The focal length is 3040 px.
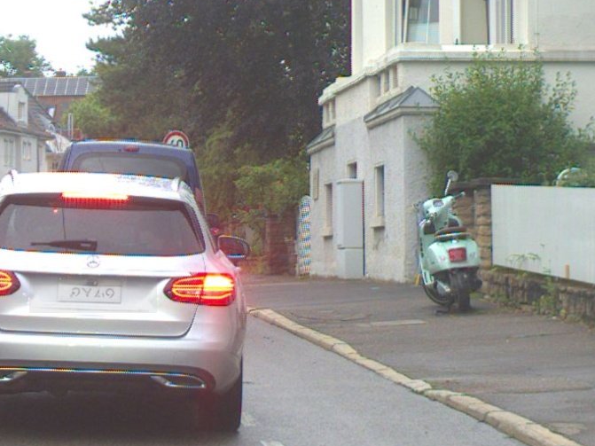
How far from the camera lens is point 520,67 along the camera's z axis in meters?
40.5

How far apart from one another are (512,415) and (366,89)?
92.0 feet

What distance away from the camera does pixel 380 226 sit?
43743mm

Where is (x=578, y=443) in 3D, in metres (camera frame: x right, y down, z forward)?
(1.52, 1.19, 16.51)

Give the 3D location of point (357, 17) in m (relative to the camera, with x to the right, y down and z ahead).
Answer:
(1.05, -3.57, 53.04)

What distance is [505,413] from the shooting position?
1875 centimetres

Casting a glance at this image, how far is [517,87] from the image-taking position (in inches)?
1548

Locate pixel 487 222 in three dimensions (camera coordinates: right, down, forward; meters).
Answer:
(1.98, -0.01, 31.74)

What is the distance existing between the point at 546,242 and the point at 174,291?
16.5 metres

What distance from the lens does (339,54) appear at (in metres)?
52.0

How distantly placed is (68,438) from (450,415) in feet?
11.1

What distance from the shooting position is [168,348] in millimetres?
16344

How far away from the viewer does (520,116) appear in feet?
128

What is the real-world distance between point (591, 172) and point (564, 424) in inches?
628

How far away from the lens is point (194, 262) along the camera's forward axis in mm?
16424

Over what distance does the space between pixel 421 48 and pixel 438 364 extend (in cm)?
1716

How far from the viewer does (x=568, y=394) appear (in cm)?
2028
